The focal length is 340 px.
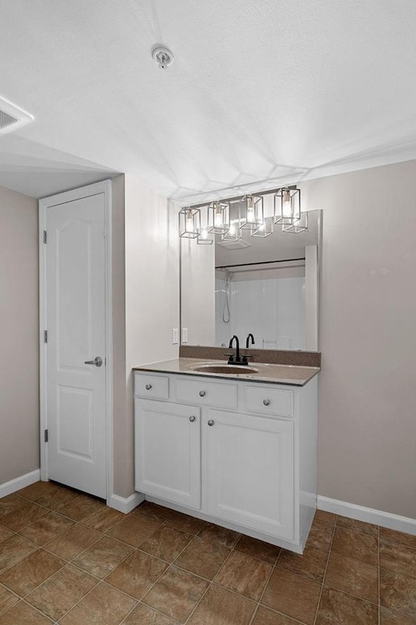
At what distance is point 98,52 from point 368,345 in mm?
2043

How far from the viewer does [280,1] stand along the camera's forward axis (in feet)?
3.51

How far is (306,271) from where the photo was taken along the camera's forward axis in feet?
7.77

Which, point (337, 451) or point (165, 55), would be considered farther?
point (337, 451)

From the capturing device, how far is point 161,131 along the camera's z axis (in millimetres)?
1826

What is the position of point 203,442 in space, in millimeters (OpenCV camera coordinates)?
(-22, 799, 2067)

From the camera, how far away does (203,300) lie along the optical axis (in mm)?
2795

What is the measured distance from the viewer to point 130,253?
234 cm

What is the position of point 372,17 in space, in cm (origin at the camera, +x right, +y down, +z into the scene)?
(54, -96, 112)

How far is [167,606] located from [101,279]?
6.16 feet

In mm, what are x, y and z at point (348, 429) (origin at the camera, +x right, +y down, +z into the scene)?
(928, 776, 2197)

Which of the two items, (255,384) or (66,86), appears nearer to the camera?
(66,86)

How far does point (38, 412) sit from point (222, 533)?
174 centimetres

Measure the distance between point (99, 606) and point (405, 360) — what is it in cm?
206

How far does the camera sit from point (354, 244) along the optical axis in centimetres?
221

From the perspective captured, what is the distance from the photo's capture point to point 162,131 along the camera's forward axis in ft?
5.99

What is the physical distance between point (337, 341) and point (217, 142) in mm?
1448

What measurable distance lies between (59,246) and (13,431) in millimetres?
1446

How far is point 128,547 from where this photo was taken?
1924 mm

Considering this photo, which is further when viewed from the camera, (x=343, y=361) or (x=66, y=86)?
(x=343, y=361)

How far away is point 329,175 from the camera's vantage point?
229 cm

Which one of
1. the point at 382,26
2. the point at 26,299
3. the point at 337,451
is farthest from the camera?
the point at 26,299

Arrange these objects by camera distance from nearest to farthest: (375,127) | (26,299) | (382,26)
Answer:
(382,26) < (375,127) < (26,299)
